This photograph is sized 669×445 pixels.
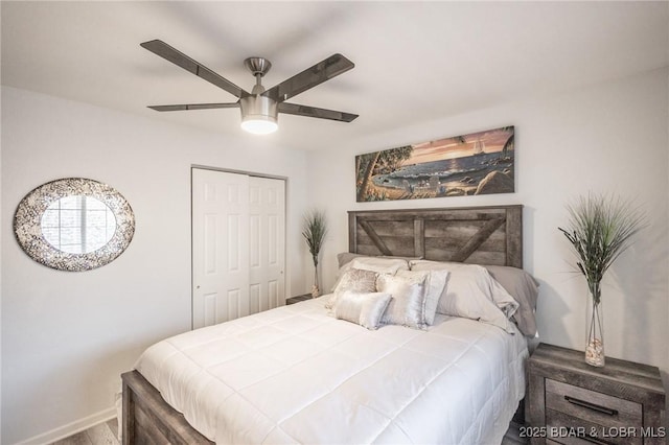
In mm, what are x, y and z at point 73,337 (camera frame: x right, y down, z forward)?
(-2079, 921, 2404)

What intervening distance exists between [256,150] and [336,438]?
3.25 metres

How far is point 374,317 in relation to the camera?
2.17 meters

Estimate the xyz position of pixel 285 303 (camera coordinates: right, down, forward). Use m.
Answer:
(-0.64, 1.06, 3.95)

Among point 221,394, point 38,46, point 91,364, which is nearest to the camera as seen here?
point 221,394

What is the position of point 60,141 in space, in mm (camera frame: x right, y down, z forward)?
(-2144, -633, 2357)

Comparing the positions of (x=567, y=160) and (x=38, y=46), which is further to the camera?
(x=567, y=160)

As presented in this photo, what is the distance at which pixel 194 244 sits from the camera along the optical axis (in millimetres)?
3162

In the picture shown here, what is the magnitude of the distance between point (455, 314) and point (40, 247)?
10.4 feet

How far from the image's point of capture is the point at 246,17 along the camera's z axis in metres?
1.47

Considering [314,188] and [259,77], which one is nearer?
[259,77]

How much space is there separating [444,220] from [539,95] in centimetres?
126

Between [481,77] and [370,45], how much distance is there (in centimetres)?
92

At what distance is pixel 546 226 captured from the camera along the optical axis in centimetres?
242

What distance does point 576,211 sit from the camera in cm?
229

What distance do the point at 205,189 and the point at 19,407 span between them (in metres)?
2.20

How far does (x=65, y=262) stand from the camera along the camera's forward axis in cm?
235

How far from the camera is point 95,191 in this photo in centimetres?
250

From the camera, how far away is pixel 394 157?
3318 millimetres

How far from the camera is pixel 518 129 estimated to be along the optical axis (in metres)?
2.55

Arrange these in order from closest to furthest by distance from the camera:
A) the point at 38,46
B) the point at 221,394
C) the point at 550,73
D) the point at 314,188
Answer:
the point at 221,394
the point at 38,46
the point at 550,73
the point at 314,188

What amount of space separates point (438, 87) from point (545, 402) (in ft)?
7.57

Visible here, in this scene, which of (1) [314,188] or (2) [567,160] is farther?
(1) [314,188]
